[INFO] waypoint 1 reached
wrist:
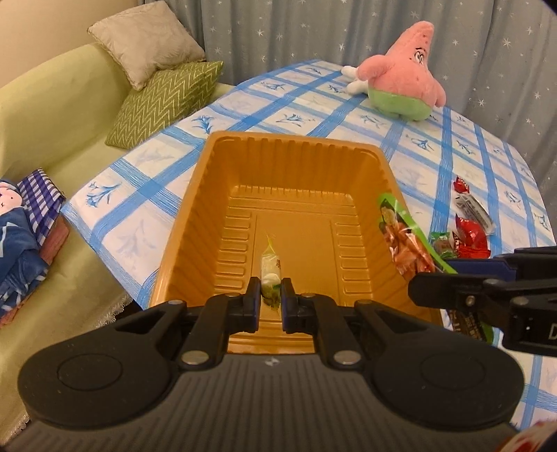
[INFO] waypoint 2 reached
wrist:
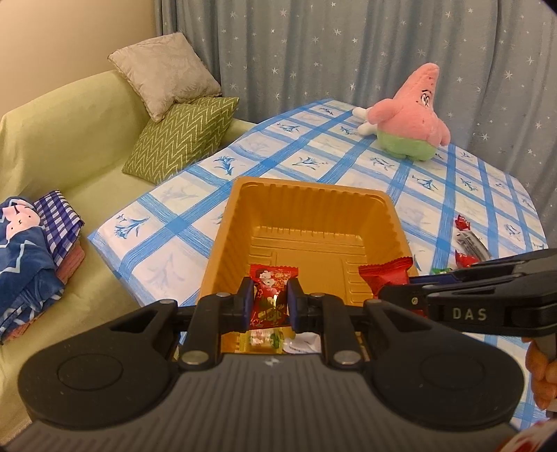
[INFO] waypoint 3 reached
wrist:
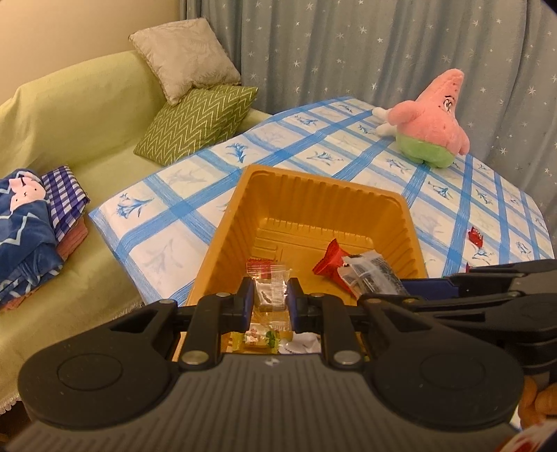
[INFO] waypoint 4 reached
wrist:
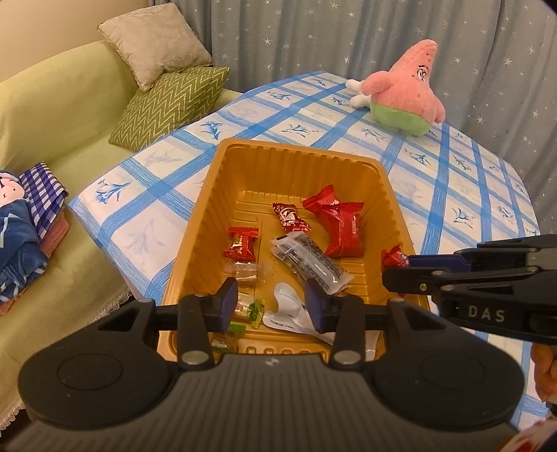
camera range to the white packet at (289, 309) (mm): 218
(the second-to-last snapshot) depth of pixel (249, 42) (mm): 1003
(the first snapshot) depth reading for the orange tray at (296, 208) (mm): 308
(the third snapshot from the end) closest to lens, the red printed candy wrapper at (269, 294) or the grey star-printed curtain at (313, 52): red printed candy wrapper
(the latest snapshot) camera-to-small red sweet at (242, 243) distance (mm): 269
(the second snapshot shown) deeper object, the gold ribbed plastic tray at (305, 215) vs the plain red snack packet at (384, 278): gold ribbed plastic tray
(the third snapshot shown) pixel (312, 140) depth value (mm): 530
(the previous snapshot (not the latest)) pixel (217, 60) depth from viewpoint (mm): 1036
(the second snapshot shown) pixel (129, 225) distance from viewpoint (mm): 353
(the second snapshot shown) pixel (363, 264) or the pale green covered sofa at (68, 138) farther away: pale green covered sofa at (68, 138)
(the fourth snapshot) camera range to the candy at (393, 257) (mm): 173
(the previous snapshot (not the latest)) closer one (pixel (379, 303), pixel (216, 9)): pixel (379, 303)
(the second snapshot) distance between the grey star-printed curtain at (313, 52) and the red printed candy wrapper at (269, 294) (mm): 983
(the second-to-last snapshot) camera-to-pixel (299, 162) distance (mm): 460
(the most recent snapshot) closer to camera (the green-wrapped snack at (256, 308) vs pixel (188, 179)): green-wrapped snack at (256, 308)
